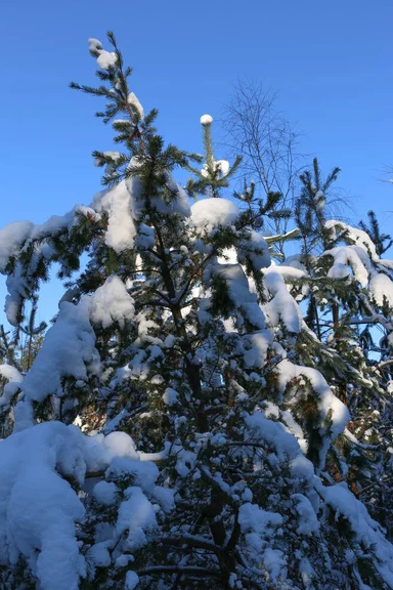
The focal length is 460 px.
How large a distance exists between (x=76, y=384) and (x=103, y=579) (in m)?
1.47

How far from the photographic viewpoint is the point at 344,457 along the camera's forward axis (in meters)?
5.90

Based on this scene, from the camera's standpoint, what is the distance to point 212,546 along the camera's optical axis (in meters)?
3.10

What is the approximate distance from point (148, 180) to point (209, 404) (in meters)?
2.12

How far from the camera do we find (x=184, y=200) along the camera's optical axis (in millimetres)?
3523

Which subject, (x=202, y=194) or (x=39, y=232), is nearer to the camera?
(x=39, y=232)

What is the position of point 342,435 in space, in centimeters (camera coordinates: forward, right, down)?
(530, 169, 163)

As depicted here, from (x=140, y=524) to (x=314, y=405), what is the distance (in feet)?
7.58

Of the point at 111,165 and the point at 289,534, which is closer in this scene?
the point at 289,534

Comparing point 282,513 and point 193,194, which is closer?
point 282,513

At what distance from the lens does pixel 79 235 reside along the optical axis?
3.49m

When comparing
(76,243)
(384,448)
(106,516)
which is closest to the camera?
(106,516)

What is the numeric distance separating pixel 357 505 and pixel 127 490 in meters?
2.06

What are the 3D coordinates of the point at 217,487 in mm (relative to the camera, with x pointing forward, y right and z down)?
(2849, 130, 1194)

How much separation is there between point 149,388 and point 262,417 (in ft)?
2.99

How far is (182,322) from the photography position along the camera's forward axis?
3.93 m

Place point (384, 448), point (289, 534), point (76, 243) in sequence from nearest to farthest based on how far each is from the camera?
1. point (289, 534)
2. point (76, 243)
3. point (384, 448)

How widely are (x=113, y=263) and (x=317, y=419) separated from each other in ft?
7.29

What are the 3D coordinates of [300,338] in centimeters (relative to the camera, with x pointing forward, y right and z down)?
(522, 118, 50)

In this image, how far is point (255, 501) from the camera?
3477mm

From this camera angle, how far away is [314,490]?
3410mm

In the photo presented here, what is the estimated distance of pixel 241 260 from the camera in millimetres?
3655

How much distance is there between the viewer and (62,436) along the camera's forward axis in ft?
7.86
